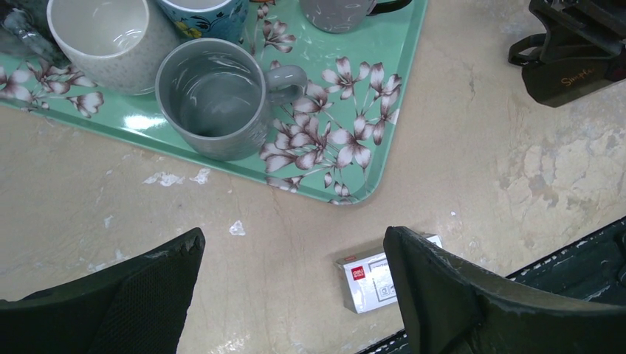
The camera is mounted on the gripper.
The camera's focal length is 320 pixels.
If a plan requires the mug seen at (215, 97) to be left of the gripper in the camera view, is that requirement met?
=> Yes
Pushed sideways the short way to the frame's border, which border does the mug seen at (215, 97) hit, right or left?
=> Left
